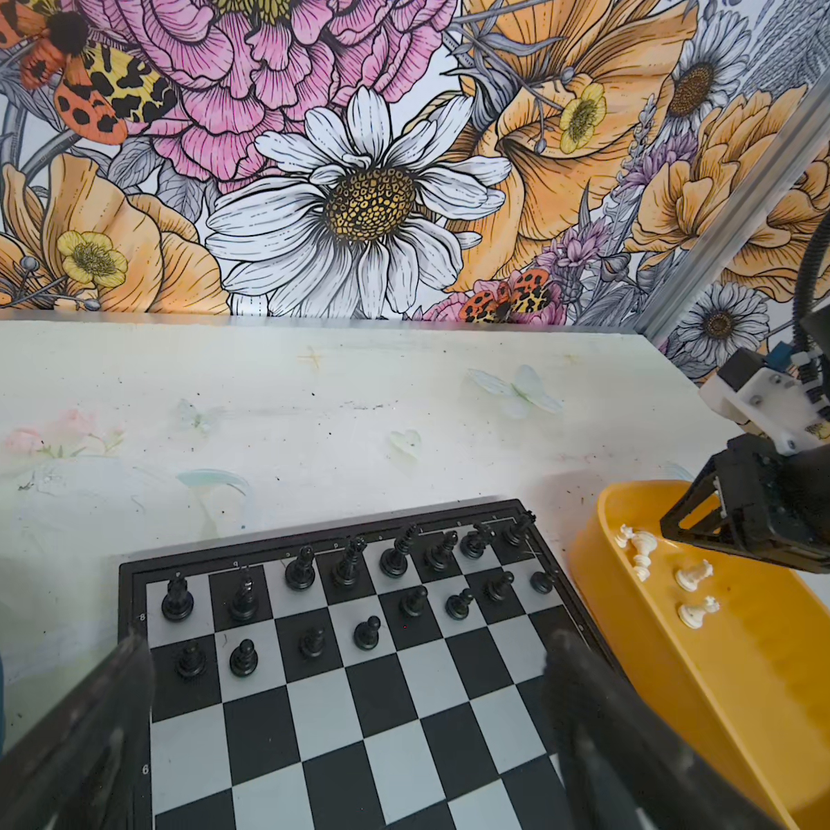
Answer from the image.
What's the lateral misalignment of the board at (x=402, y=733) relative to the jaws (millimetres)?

31 millimetres to the right, approximately.

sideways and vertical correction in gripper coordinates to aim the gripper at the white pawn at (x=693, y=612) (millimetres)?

It's 286 millimetres to the right and 232 millimetres down.

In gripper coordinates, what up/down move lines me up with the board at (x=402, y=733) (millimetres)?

The TCP, moving up or down in the gripper's frame to center on the board at (x=402, y=733), needs to go 190 millimetres down.

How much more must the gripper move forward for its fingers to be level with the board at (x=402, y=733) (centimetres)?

Still 9.6 centimetres.

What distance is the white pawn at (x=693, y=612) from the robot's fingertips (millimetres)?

422 millimetres.

